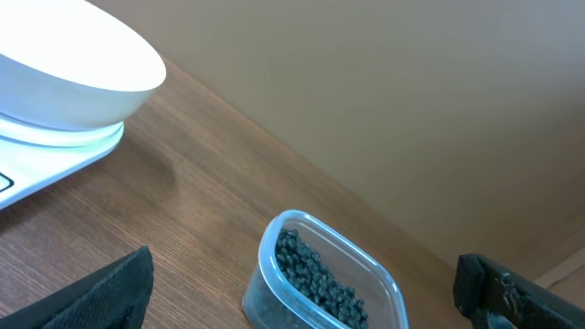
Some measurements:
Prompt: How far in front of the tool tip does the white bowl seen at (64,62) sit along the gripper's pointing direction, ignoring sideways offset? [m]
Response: 0.266 meters

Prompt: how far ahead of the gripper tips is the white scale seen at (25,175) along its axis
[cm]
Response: 13.5 centimeters

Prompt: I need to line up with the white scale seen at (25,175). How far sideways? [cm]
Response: 21.4 centimeters to the left

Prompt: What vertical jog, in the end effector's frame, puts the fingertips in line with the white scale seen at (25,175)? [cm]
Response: 4.5 centimeters down

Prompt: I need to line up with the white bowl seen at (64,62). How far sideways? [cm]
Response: 25.7 centimeters to the left

